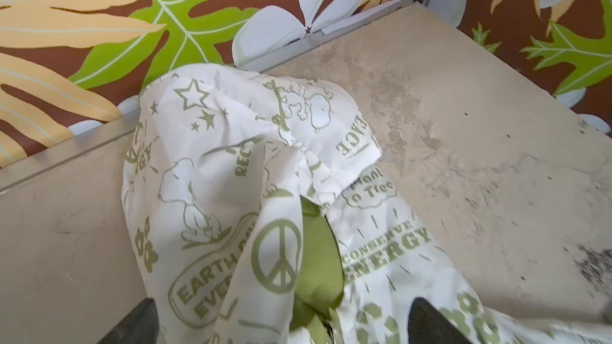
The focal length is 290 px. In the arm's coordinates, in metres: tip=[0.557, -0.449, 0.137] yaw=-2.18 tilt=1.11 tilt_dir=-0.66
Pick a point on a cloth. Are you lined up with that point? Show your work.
Cloth: at (246, 144)
Where the gripper would land, going straight down: (275, 331)
Error right in the picture: about -0.020 m
Error up in the picture: about 0.106 m
Picture right, in the arm's axes = (cos(yaw), sin(yaw)) = (cos(-2.18), sin(-2.18)) = (-0.572, -0.820)
Picture up, in the arm's axes = (-sin(yaw), cos(yaw)) = (0.820, -0.572)
Move = error right * picture right + error up * picture up = -0.020 * (-0.572, -0.820) + 0.106 * (0.820, -0.572) = (0.098, -0.044) m
Goal = tip + move = (0.557, -0.449) + (0.098, -0.044) = (0.655, -0.493) m
Length of the move = sqrt(0.098^2 + (-0.044)^2) = 0.107 m
Lined up (within 0.02 m)? 0.107 >= 0.02, so no
